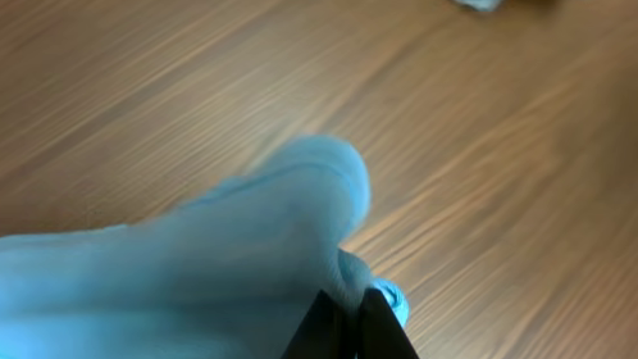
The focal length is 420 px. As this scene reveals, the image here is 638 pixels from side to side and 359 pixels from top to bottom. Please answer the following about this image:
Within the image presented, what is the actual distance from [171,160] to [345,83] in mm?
168

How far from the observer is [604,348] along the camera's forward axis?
0.40 meters

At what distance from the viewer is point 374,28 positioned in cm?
39.4

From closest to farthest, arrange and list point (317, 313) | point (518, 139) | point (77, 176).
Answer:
point (317, 313), point (77, 176), point (518, 139)

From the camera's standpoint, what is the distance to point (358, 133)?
0.39m

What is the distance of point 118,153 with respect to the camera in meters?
0.36

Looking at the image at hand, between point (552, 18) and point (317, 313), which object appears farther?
point (552, 18)

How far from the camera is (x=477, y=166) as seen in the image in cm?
39.8

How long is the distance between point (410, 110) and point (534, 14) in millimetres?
180

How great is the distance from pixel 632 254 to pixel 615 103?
0.533 feet

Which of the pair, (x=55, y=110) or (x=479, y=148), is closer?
(x=55, y=110)

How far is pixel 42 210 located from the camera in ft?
1.14

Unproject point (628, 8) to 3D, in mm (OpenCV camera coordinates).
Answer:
(351, -194, 434)

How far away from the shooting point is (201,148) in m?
0.36

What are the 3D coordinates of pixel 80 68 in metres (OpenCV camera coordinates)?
(-0.198, -0.093, 0.357)

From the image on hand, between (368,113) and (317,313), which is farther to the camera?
(368,113)

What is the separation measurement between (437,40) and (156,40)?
0.857ft

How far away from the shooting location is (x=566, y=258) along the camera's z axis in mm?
404

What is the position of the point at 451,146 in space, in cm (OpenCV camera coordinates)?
(13.0, -3.2, 39.6)

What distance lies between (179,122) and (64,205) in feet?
0.36

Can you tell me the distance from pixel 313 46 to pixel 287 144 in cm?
9.5

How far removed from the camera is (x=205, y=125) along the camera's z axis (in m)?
0.37

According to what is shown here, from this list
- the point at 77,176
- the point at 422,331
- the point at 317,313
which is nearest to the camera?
the point at 317,313
